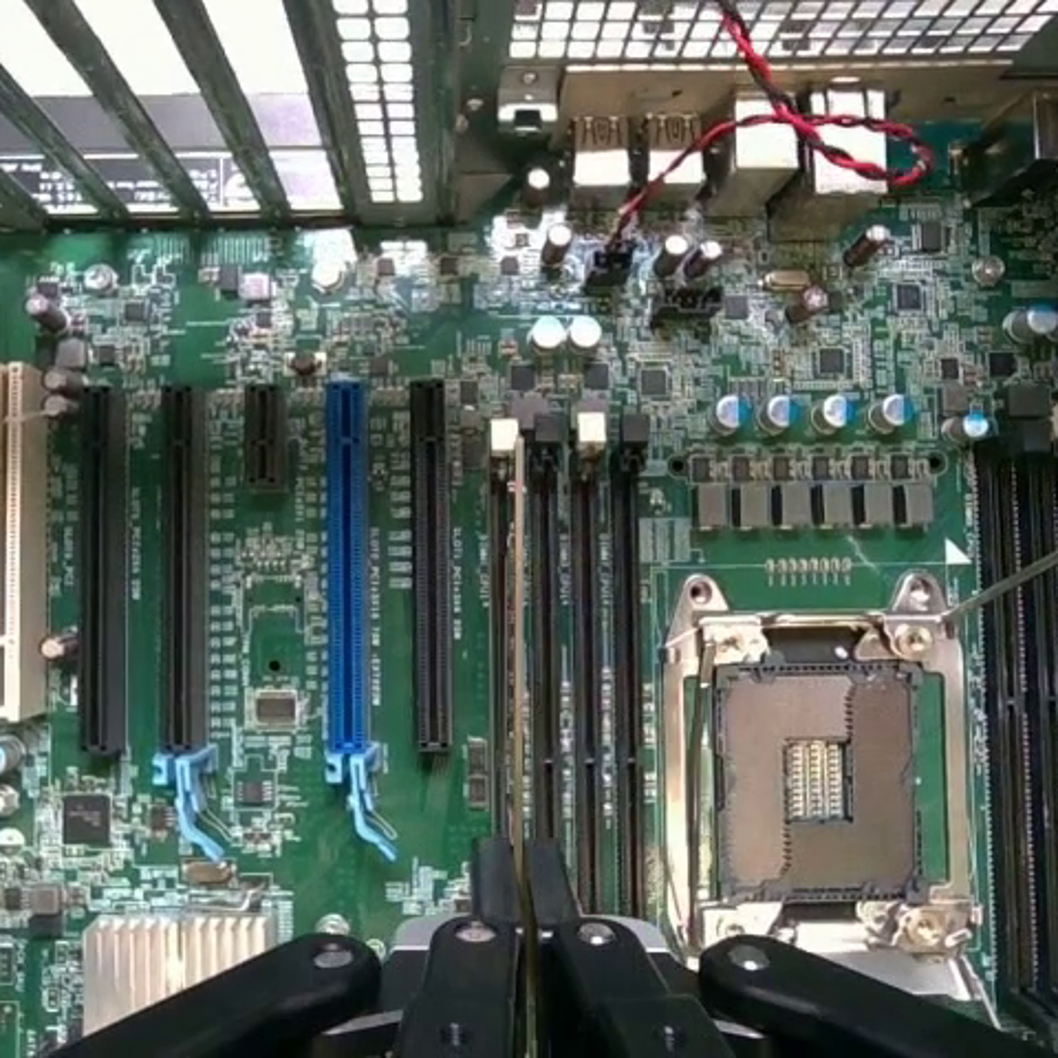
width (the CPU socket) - 78 mm
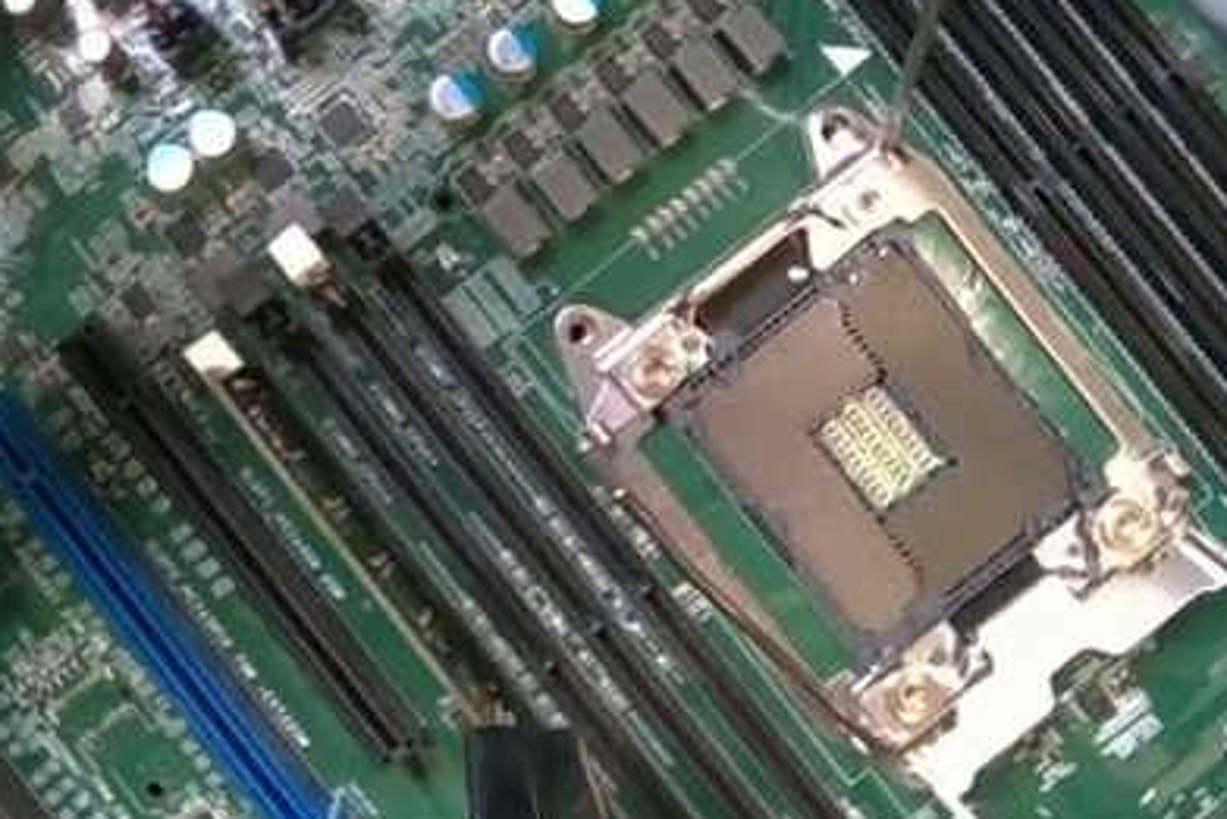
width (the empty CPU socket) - 49 mm
